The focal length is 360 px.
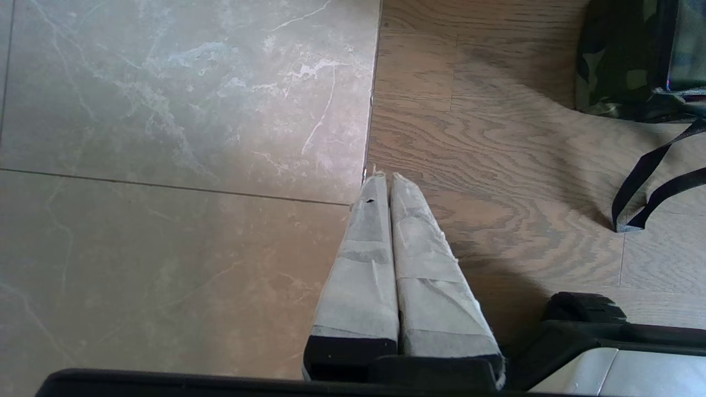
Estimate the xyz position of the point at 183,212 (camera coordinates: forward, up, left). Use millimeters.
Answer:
(585, -13, 284)

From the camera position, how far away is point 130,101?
587mm

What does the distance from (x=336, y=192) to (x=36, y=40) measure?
22.35 inches

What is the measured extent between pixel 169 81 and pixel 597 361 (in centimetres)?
69.7

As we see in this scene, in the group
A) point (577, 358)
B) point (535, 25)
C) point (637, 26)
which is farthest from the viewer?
point (535, 25)

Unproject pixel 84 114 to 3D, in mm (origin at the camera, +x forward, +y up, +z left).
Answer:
(589, 151, 455)

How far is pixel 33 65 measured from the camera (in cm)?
59.2

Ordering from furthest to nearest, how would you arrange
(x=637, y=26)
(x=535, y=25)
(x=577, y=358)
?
1. (x=535, y=25)
2. (x=637, y=26)
3. (x=577, y=358)

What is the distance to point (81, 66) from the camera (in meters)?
0.589

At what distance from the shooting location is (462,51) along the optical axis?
1.923 ft

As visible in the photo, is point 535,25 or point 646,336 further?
point 535,25

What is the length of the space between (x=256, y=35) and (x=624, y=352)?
65.0 cm

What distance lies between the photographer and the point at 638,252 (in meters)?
0.587

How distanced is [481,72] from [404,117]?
14.8 centimetres

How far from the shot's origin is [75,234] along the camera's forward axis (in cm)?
59.2

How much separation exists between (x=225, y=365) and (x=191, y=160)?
0.345 m

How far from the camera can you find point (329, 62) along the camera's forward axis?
588 mm

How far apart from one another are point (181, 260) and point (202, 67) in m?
0.323

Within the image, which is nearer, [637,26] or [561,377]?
[561,377]

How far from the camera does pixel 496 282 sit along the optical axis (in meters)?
0.589

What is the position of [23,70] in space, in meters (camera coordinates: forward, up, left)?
(0.594, 0.226, 0.562)

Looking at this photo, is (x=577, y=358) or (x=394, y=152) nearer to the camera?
(x=577, y=358)

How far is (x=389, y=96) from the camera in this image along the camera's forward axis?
0.588 m
